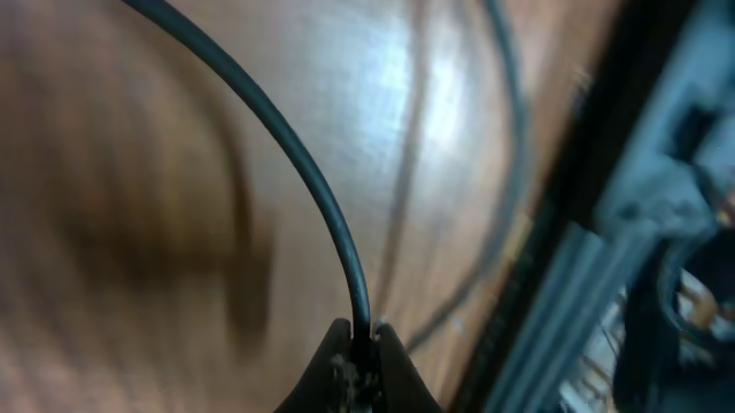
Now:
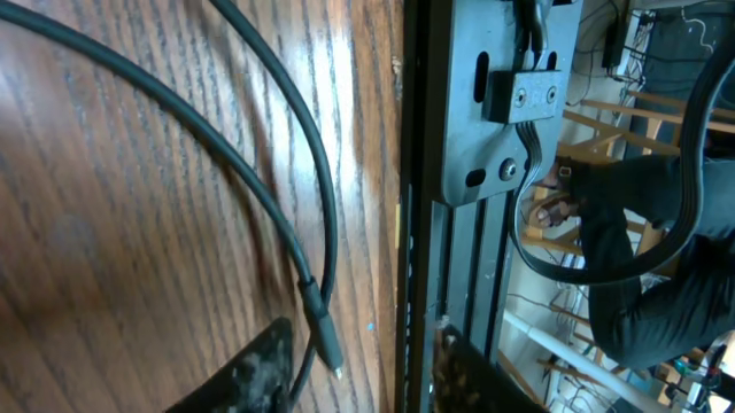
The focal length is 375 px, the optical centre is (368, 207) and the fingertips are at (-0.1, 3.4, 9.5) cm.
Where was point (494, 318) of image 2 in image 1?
[573, 355]
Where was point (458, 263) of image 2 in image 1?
[569, 293]
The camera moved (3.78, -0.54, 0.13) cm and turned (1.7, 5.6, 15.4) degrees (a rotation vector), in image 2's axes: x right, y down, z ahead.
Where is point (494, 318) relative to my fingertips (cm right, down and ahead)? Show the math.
Match in image 1: (573, 355)
Lens distortion: small
With the camera's turn undone = (573, 355) rotated by (-1.7, -5.6, -15.4) degrees = (561, 307)
Disparity in x = 561 − 494 = 67 px
Pixels from centre = 561 − 368 = 193 px
Depth = (focal length × move right − pixels from centre × move ahead) ÷ disparity = (375 × 3.78 − 193 × 0.13) ÷ 67 = (1417.5 − 25.09) ÷ 67 = 1392.41 ÷ 67 = 20.8 cm
Right of the camera = (x − centre x) × depth ÷ focal length = (494 − 368) × 20.8 ÷ 375 = 7.0 cm
Down from the camera = (y − centre y) × depth ÷ focal length = (318 − 207) × 20.8 ÷ 375 = 6.2 cm
From the fingertips = (right, down, depth) − fingertips = (7.0, 6.2, 20.8) − (-0.1, 3.4, 9.5) = (7.1, 2.8, 11.3) cm
Is that point where the fingertips would close? no
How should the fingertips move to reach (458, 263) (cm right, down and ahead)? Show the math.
Match in image 1: (569, 293)
Lens distortion: small
With the camera's turn undone = (569, 293) rotated by (-1.7, -5.6, -15.4) degrees = (541, 251)
Disparity in x = 541 − 458 = 83 px
Pixels from centre = 541 − 368 = 173 px
Depth = (focal length × move right − pixels from centre × move ahead) ÷ disparity = (375 × 3.78 − 173 × 0.13) ÷ 83 = (1417.5 − 22.49) ÷ 83 = 1395.01 ÷ 83 = 16.8 cm
Right of the camera = (x − centre x) × depth ÷ focal length = (458 − 368) × 16.8 ÷ 375 = 4.0 cm
Down from the camera = (y − centre y) × depth ÷ focal length = (263 − 207) × 16.8 ÷ 375 = 2.5 cm
From the fingertips = (right, down, depth) − fingertips = (4.0, 2.5, 16.8) − (-0.1, 3.4, 9.5) = (4.1, -0.9, 7.3) cm
Is that point where the fingertips would close? no
